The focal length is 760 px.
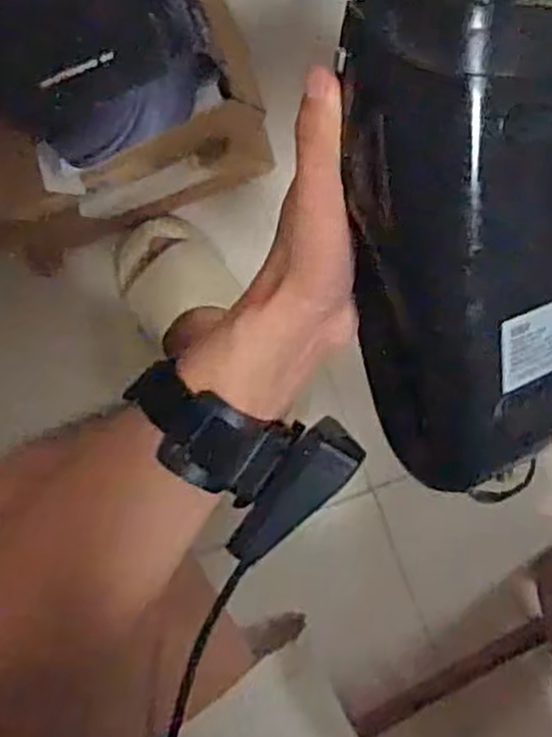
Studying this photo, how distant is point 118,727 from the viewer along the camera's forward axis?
44.5 cm

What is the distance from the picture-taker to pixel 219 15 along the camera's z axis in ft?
2.242

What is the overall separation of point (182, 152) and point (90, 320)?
0.271m

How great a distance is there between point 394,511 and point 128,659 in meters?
0.514

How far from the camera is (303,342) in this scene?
0.362 meters

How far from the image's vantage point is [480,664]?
30.29 inches

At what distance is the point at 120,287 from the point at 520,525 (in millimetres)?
522

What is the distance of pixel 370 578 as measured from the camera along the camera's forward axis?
0.918 metres

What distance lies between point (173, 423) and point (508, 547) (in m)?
0.626

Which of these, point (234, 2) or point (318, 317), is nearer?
point (318, 317)

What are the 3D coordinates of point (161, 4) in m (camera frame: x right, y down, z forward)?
(-0.093, -0.285, 0.580)

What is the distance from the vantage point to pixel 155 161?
2.389 feet

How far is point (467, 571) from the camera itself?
90.0cm

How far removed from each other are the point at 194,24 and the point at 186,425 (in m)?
0.372

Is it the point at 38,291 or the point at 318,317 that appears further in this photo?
the point at 38,291

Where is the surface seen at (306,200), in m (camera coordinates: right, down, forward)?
(0.013, -0.070, 0.319)

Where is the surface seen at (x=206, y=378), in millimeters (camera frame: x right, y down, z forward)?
(-28, 2, 357)

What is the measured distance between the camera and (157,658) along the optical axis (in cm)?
45.6

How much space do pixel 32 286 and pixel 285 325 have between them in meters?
0.596

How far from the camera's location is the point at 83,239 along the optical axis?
2.897ft
